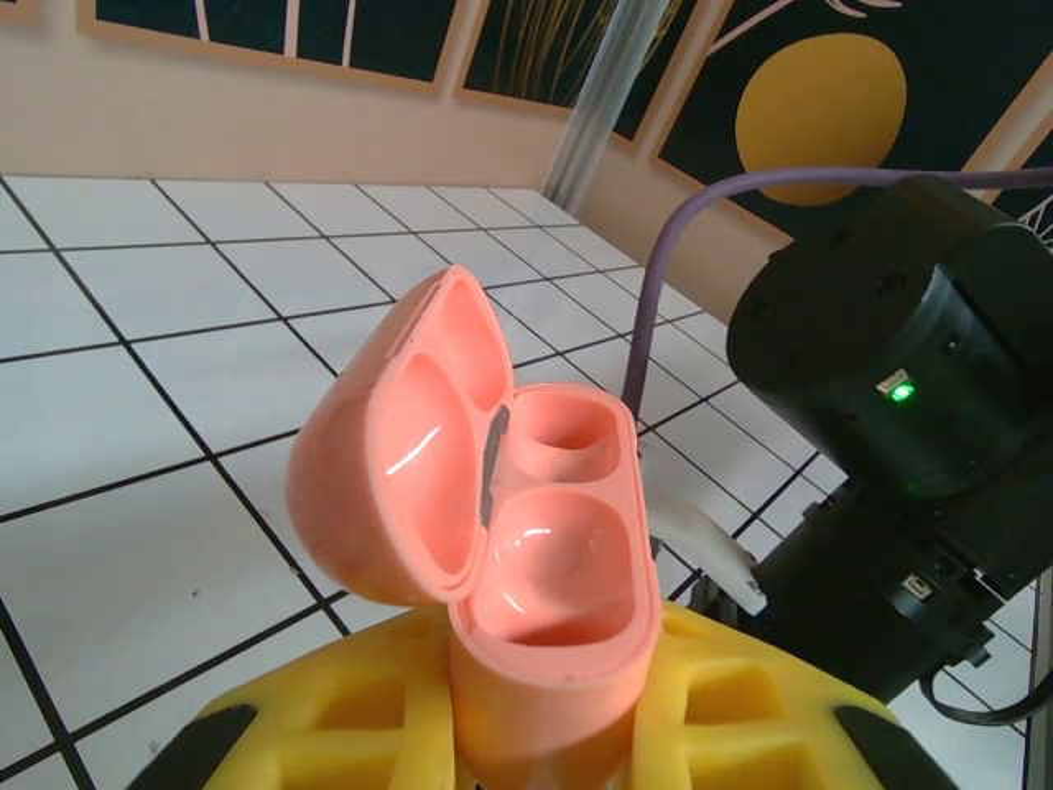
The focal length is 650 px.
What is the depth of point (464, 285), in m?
0.09
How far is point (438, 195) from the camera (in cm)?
73.3
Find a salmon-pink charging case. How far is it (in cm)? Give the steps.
Location: (469, 492)
Opposite edges: (366, 344), (634, 703)
Span in the image = √((634 − 366)² + (703 − 344)²) = 448 px
Actual span ≈ 4.6 cm
Depth = focal length × actual span / span in the image = 650 × 4.6 / 448 = 6.7 cm
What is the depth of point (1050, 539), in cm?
18.2
